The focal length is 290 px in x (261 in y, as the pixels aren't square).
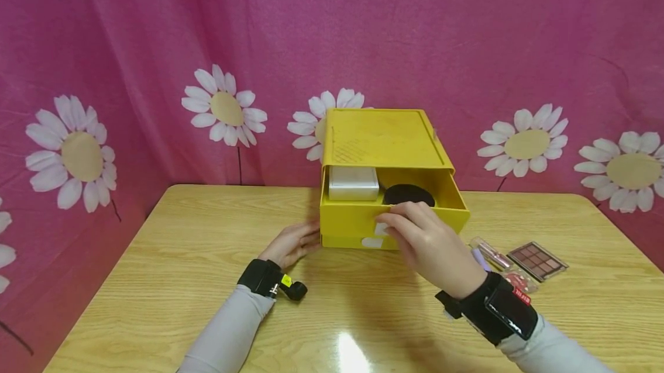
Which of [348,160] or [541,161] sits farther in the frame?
[541,161]

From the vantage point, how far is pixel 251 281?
43.2 cm

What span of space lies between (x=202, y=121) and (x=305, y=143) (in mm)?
220

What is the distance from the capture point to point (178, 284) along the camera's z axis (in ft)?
1.612

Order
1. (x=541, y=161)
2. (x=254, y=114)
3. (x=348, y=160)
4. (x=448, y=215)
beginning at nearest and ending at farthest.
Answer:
(x=448, y=215) → (x=348, y=160) → (x=254, y=114) → (x=541, y=161)

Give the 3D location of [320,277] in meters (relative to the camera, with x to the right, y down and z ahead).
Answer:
(-0.021, 0.180, 0.518)

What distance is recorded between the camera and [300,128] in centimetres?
60.1

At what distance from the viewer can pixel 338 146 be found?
0.470m

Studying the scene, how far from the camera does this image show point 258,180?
709mm

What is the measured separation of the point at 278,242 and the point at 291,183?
0.895 feet

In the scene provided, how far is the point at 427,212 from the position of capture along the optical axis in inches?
13.08

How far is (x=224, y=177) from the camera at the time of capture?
0.711 m

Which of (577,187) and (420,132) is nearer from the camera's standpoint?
(420,132)

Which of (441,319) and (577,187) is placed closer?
(441,319)

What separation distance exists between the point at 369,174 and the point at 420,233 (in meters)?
0.170

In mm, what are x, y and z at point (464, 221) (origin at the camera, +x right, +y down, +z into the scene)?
(162, 47, 370)

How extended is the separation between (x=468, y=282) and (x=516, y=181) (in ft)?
1.655

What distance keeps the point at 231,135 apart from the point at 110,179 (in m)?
0.254

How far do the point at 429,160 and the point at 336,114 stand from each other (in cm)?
20.5

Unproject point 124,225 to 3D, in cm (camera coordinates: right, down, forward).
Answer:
(-38.9, 8.0, 51.9)

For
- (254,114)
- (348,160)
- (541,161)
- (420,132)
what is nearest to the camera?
(348,160)

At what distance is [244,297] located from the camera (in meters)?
0.410

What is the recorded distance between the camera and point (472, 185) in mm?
725
